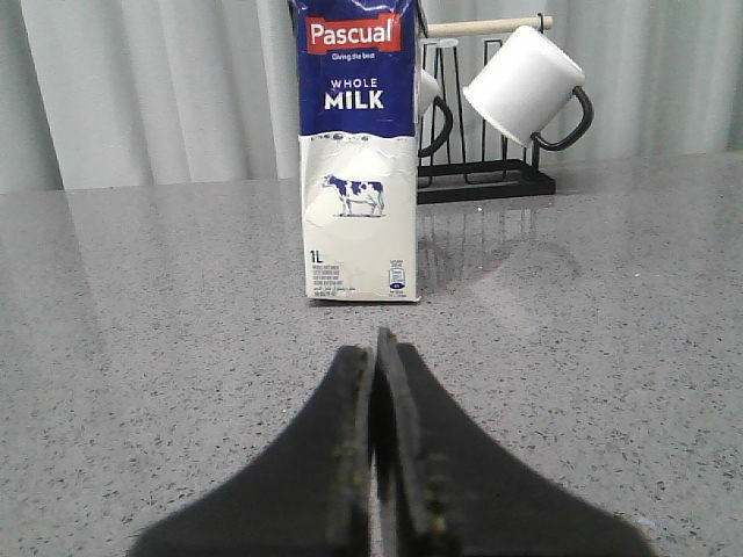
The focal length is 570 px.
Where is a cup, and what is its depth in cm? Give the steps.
Pixel: (529, 80)
Endpoints: (493, 57), (581, 136)
Span in pixels = sqrt((581 - 493)**2 + (136 - 57)**2) = 118 px
True span ~ 11.8 cm
Depth = focal length * true span / span in pixels = 570 * 11.8 / 118 = 57.0 cm
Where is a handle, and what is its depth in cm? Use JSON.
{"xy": [576, 134], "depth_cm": 56.5}
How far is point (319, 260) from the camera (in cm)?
37.0
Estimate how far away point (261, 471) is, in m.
0.071
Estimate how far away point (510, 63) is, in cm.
55.4
